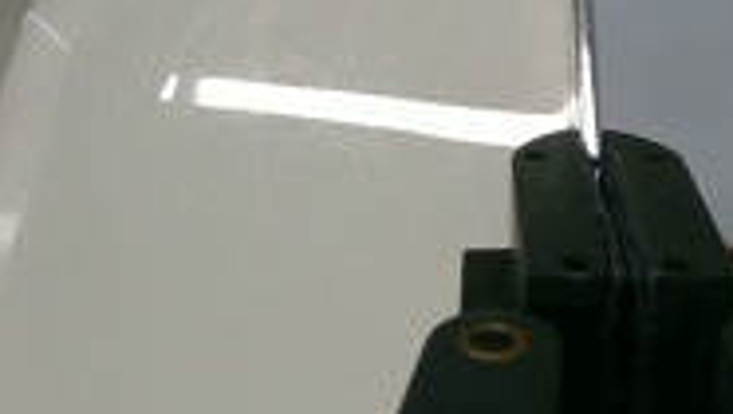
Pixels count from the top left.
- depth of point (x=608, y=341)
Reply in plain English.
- The camera is separated from point (x=608, y=341) by 7.8 cm.
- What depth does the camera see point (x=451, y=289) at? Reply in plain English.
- Point (x=451, y=289) lies at roughly 15.2 cm from the camera.
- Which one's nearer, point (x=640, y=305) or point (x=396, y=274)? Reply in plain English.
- Comparing point (x=640, y=305) and point (x=396, y=274), the smaller distance from the camera belongs to point (x=640, y=305).
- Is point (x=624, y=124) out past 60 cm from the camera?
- No.
